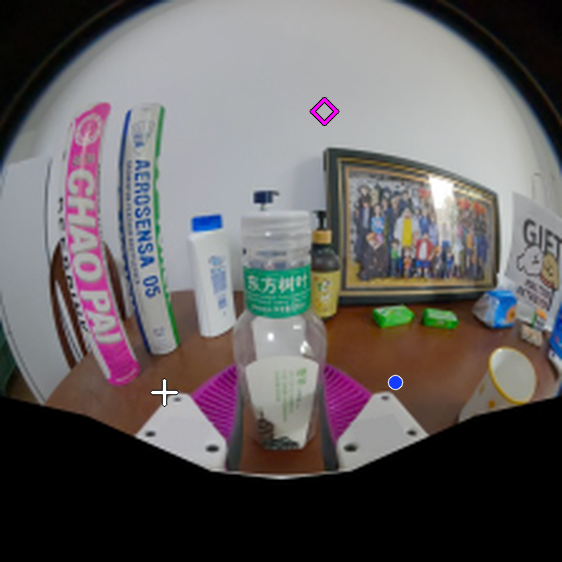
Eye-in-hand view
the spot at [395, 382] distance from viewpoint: 240 millimetres.
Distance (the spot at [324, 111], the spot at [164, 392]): 642 millimetres.
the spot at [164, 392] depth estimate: 223 millimetres.
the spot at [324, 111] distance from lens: 411 millimetres.
